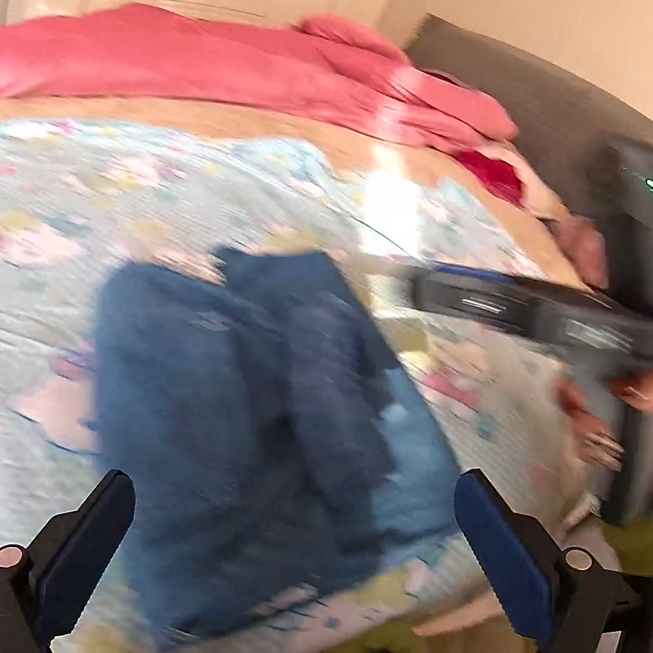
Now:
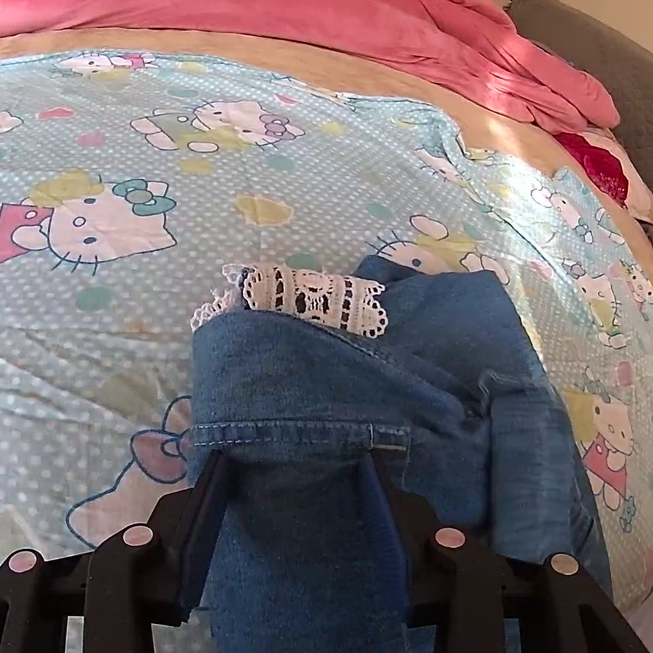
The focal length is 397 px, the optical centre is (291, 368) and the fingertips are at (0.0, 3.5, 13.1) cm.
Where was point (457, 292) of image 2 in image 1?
[285, 262]
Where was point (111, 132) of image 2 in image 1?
[44, 183]
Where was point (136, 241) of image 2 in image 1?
[61, 253]
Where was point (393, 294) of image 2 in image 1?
[233, 266]
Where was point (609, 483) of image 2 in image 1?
[455, 398]
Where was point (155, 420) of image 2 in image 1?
[72, 349]
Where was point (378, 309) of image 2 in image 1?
[220, 275]
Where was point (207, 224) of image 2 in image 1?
[110, 241]
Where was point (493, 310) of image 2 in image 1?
[309, 270]
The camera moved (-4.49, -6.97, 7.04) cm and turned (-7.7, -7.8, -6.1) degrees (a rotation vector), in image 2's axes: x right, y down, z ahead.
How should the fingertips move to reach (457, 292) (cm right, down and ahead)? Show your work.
In image 1: (285, 262)
Lens distortion: too large to triangulate
Depth ≈ 19.6 cm
Right of the camera ≈ 8.8 cm
Down from the camera ≈ -4.1 cm
Offset = (right, down, depth) - fingertips = (8.8, -4.1, 19.6) - (0.0, 3.5, 13.1) = (8.8, -7.6, 6.5) cm
Between the fingers? no
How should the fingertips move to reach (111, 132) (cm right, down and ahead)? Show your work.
In image 1: (44, 183)
Lens distortion: too large to triangulate
Depth ≈ 22.1 cm
Right of the camera ≈ -12.6 cm
Down from the camera ≈ -16.5 cm
Offset = (right, down, depth) - fingertips = (-12.6, -16.5, 22.1) - (0.0, 3.5, 13.1) = (-12.6, -20.0, 9.0) cm
Between the fingers? no
